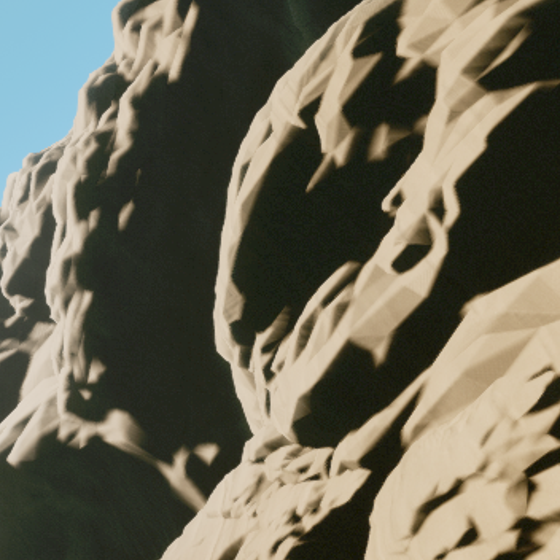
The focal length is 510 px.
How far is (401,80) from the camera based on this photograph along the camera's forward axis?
14.5m

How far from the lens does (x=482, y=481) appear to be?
34.8 feet

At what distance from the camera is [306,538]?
14.1m

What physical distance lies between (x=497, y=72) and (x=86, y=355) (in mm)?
31472

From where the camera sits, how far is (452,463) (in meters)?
11.3

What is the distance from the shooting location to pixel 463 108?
13011mm

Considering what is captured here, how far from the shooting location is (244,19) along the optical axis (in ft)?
113

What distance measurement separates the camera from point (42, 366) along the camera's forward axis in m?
45.2

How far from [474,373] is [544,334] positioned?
68.3 inches

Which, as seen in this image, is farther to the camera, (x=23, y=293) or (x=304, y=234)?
(x=23, y=293)

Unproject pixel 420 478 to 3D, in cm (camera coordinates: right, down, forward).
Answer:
(306, 439, 1206)

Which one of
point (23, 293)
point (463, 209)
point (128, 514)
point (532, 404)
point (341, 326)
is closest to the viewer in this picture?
point (532, 404)

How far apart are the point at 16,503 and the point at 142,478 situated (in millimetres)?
13269

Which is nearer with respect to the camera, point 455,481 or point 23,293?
point 455,481

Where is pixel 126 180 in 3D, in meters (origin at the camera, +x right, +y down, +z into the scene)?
(-10.84, -7.02, 34.26)

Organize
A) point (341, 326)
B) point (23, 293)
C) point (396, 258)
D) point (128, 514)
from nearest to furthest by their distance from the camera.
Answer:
point (396, 258) < point (341, 326) < point (128, 514) < point (23, 293)

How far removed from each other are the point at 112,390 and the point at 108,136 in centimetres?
1848

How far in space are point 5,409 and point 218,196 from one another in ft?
102

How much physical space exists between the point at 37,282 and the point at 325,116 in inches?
1835

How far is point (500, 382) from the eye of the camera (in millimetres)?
11965

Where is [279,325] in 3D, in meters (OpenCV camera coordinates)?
(-0.13, 1.50, 17.72)

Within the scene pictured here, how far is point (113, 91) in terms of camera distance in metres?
39.6

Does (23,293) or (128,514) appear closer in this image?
(128,514)
